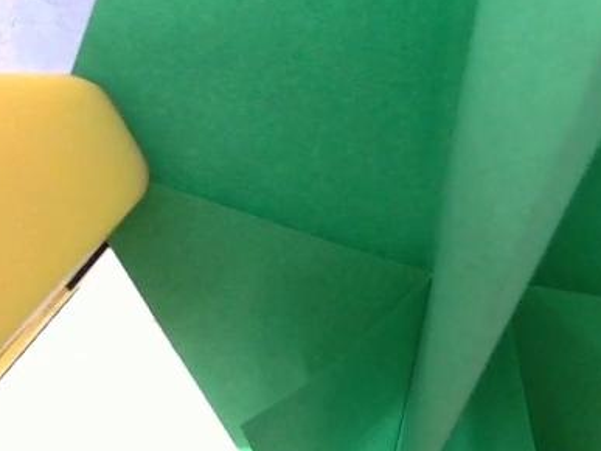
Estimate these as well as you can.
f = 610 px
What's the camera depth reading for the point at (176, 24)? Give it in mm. 79 mm.
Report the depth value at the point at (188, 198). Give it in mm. 89 mm.
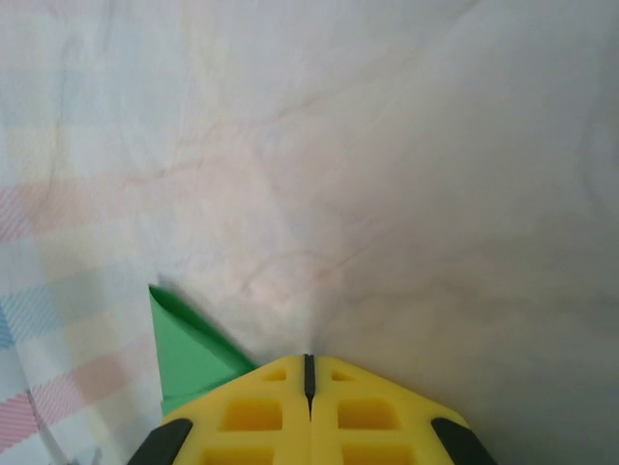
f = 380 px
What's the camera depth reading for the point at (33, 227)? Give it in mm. 275 mm.
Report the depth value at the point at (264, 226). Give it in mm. 94 mm.
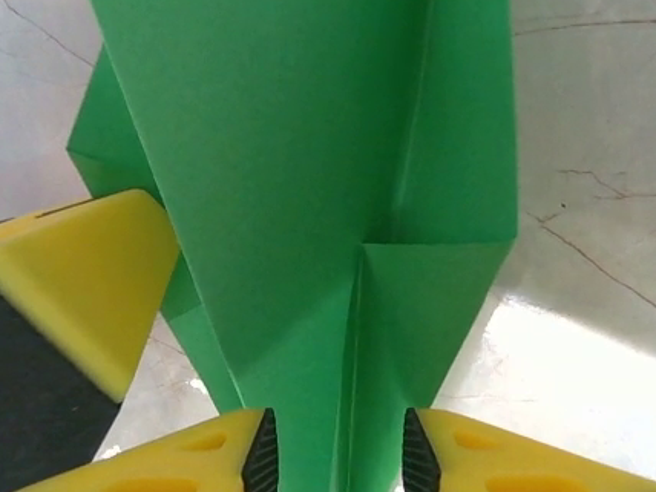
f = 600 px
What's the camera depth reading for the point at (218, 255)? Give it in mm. 100 mm.
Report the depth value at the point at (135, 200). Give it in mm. 122 mm.
